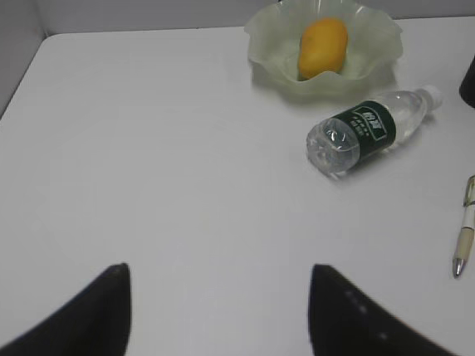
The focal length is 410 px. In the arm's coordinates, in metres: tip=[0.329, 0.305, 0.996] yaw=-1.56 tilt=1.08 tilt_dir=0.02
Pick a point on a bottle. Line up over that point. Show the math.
Bottle: pixel (381, 122)
Where the gripper would land: below the image
Error right in the image ≈ 0.172 m
Error up in the image ≈ 0.278 m
Image right, in the arm's axes = (cos(yaw), sin(yaw)) = (cos(-1.56), sin(-1.56)) = (0.011, -1.000)
Image up, in the arm's axes = (-sin(yaw), cos(yaw)) = (1.000, 0.011)
Move = error right × image right + error up × image up = 0.172 × (0.011, -1.000) + 0.278 × (1.000, 0.011) = (0.280, -0.169) m
New position = tip + move = (0.329, 0.305) + (0.280, -0.169) = (0.609, 0.136) m
Distance to move = √(0.280² + (-0.169)²) = 0.327 m
Lined up before moving (within 0.02 m)? 0.327 ≥ 0.02, so no
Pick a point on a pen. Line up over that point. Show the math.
Pen: pixel (464, 241)
Where the gripper would land: below the image
Error right in the image ≈ 0.227 m
Error up in the image ≈ 0.157 m
Image right, in the arm's axes = (cos(yaw), sin(yaw)) = (cos(-1.56), sin(-1.56)) = (0.011, -1.000)
Image up, in the arm's axes = (-sin(yaw), cos(yaw)) = (1.000, 0.011)
Move = error right × image right + error up × image up = 0.227 × (0.011, -1.000) + 0.157 × (1.000, 0.011) = (0.159, -0.225) m
New position = tip + move = (0.329, 0.305) + (0.159, -0.225) = (0.488, 0.080) m
Distance to move = √(0.159² + (-0.225)²) = 0.276 m
Lined up before moving (within 0.02 m)? 0.276 ≥ 0.02, so no
